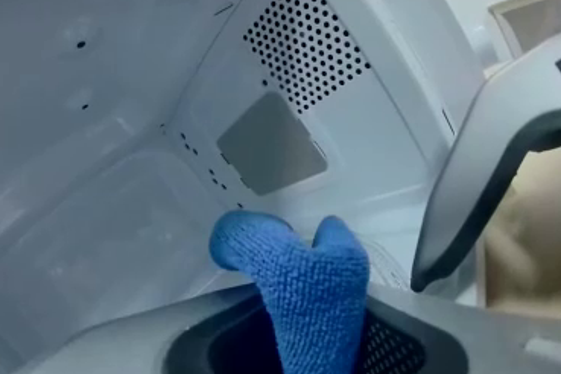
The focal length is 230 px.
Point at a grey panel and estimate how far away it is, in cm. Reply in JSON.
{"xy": [269, 145], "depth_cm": 18.2}
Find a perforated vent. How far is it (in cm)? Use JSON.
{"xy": [309, 46], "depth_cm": 12.2}
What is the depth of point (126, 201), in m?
0.214
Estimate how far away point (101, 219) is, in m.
0.190
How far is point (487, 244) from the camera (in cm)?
13.8
